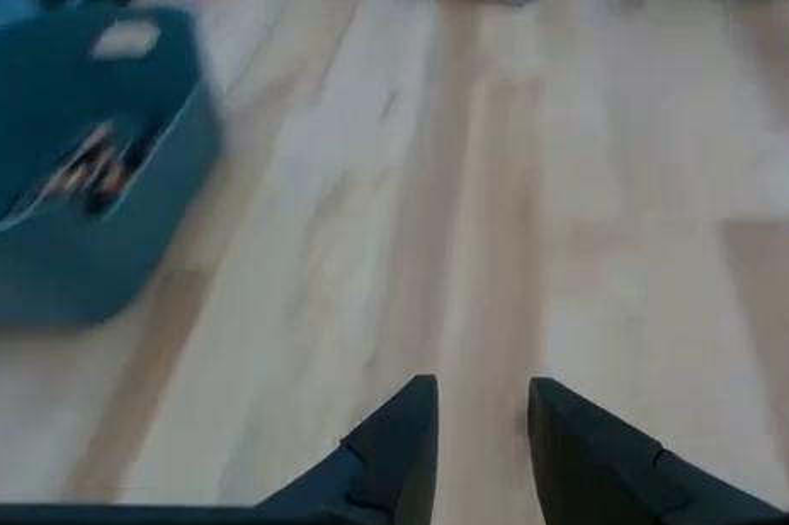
Q: Find: distance between gripper tips and the bin at pixel 39,170. Measure in meters. Roughly is fine. Format: JSON
A: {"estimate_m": 0.39}
